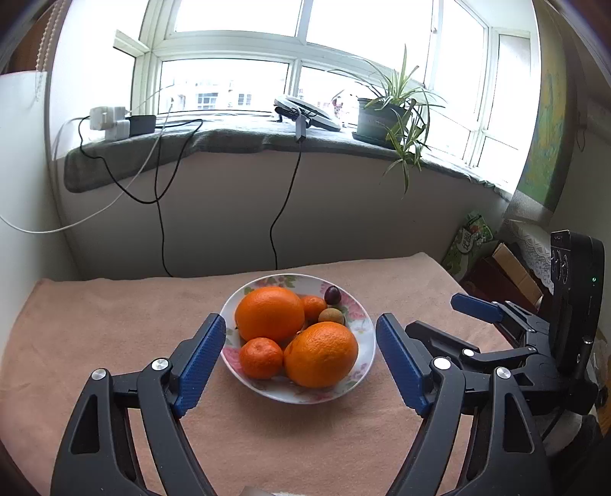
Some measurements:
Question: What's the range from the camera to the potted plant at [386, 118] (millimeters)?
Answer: 460 millimeters.

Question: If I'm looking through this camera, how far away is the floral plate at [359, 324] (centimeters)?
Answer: 27.2 centimeters.

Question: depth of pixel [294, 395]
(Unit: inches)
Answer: 7.4 inches.

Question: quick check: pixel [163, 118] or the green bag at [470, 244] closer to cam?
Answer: The green bag at [470, 244].

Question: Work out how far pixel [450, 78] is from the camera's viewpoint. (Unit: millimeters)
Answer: 1068 millimeters.

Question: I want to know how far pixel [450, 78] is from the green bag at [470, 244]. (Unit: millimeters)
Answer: 1381 millimeters.

